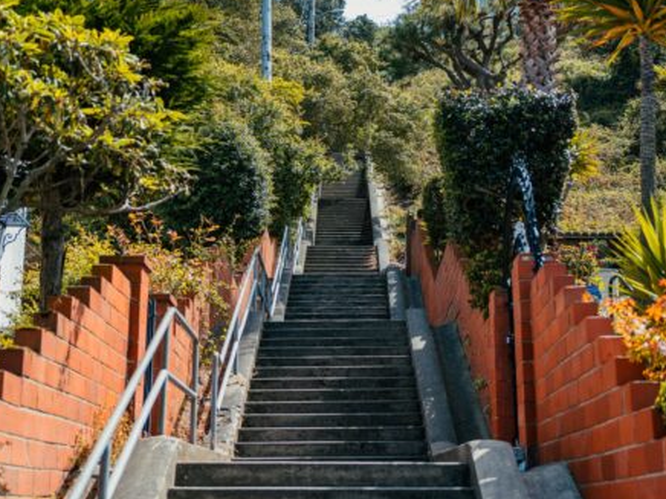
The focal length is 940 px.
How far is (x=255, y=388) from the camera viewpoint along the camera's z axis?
10437 mm

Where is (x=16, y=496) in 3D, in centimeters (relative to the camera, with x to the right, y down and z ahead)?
(-154, 120, 453)

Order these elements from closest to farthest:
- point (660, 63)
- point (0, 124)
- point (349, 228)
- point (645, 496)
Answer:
point (645, 496), point (0, 124), point (349, 228), point (660, 63)

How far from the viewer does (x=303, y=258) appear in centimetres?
1953

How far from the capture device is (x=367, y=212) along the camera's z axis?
25.9m

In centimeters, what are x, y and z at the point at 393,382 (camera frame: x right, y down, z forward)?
(68, 149, 1047)

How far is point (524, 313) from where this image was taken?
23.2 feet

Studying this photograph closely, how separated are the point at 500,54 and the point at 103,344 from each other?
29.5 m

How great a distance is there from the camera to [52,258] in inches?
300

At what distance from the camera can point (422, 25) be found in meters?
30.9

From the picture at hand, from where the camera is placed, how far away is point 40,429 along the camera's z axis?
491cm

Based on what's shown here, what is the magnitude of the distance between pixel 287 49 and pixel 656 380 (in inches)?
1302

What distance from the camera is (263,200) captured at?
14092mm

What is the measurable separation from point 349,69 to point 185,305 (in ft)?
84.7

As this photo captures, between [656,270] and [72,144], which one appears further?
[656,270]

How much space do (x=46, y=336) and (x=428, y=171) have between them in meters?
23.9

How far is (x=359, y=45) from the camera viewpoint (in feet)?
115

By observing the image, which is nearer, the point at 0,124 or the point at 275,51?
the point at 0,124

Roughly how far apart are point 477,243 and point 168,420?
383cm

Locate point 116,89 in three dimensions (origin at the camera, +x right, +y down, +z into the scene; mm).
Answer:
(-1439, -1068, 6257)

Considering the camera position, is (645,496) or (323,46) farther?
(323,46)

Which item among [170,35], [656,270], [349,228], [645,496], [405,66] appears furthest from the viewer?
[405,66]

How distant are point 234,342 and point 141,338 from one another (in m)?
3.35
